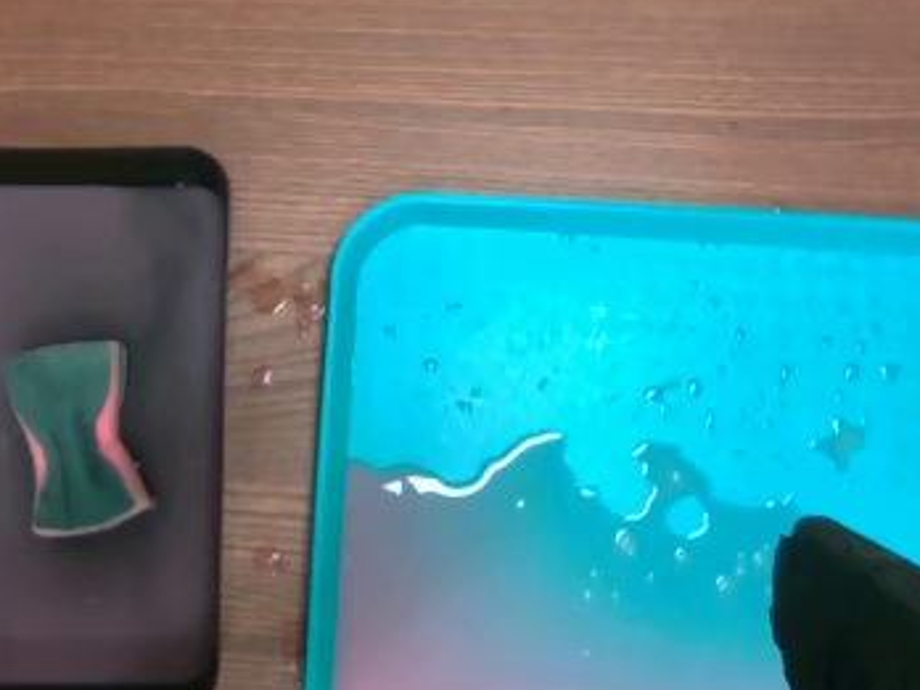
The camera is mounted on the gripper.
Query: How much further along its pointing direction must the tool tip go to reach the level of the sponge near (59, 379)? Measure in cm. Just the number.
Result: 27.6
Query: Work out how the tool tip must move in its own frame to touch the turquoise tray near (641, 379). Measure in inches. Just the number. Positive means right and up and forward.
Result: [5.8, -7.3, 11.9]
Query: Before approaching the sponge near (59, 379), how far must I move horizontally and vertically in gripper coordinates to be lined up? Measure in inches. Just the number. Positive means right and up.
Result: [-5.7, -6.6]
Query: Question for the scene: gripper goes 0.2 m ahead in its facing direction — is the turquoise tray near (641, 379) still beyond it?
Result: Yes
